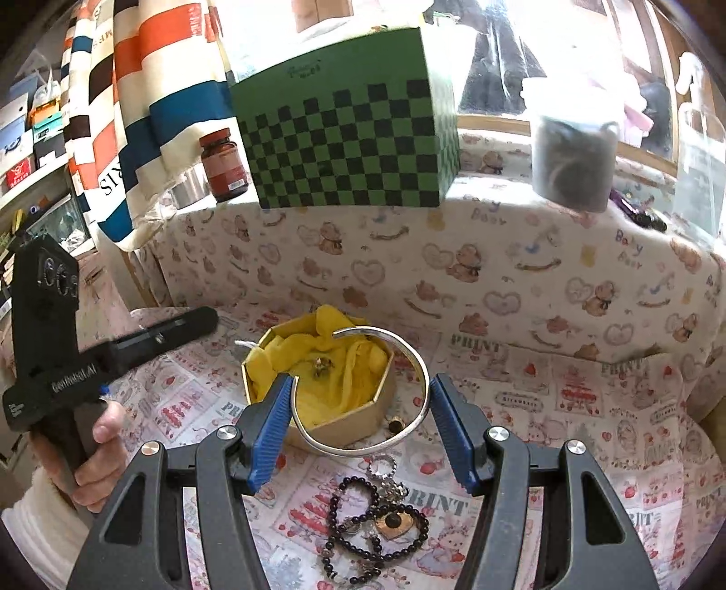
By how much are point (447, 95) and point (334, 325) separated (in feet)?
0.758

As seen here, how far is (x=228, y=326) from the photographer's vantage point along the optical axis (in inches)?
13.38

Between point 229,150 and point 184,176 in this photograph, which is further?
point 184,176

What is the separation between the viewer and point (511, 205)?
0.180m

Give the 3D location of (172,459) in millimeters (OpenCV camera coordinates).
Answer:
(-59, 47, 62)

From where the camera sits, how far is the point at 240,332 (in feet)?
1.078

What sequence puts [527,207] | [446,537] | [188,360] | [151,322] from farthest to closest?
[151,322] > [188,360] > [527,207] > [446,537]

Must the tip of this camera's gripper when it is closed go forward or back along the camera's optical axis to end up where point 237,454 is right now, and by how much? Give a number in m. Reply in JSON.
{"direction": "back", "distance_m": 0.060}

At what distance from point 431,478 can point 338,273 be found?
8.54 inches

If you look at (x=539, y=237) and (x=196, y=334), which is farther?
(x=539, y=237)

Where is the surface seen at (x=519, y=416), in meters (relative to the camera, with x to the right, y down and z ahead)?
(0.127, 0.089, 0.188)

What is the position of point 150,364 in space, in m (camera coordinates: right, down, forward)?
(-0.285, 0.078, 0.289)

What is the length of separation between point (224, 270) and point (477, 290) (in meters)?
0.358

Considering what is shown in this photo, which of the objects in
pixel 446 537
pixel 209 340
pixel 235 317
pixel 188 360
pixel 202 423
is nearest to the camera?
pixel 446 537

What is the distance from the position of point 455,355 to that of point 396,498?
0.146m

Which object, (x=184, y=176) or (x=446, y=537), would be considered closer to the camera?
(x=446, y=537)

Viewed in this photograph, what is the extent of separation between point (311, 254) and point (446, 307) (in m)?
0.152

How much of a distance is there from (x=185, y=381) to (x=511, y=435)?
0.317 meters

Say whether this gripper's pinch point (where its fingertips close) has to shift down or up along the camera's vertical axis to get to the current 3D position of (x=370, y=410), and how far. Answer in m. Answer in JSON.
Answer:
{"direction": "down", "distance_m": 0.034}

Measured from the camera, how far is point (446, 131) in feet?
0.588

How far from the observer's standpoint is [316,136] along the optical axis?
18.1 cm

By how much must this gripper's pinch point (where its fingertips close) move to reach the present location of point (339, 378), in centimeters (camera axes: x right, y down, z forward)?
(-2.1, 2.4, 10.3)

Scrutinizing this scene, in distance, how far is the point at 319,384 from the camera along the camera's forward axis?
238mm

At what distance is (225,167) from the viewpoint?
0.307 m

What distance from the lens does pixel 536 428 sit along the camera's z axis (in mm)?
176

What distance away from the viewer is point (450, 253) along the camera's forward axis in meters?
0.226

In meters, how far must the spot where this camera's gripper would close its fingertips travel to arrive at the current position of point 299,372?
0.137
